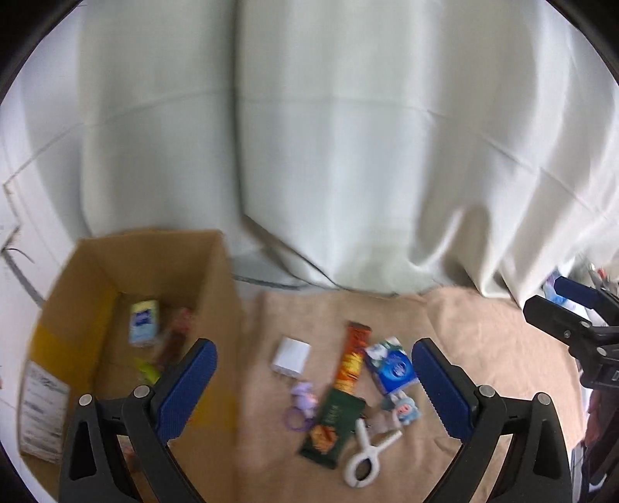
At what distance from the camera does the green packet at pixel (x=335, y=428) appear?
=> Somewhere near 22 centimeters.
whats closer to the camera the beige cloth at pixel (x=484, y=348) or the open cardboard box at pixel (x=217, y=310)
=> Going with the open cardboard box.
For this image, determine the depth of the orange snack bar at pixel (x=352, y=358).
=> That's 28 centimeters.
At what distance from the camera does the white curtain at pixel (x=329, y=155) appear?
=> It's 21 centimeters away.
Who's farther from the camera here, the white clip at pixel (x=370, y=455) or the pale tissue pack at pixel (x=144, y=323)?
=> That would be the pale tissue pack.
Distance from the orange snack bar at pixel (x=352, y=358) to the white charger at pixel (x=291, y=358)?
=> Around 8 centimeters.
